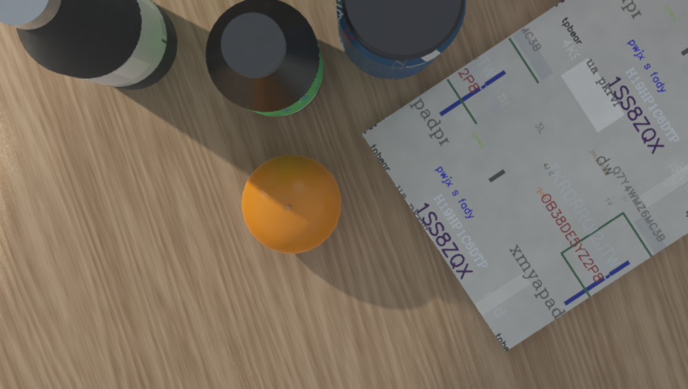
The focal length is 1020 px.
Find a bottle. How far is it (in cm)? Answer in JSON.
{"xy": [265, 57], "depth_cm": 48.1}
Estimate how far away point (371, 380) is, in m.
0.667
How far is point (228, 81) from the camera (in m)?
0.519
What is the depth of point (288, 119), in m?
0.659
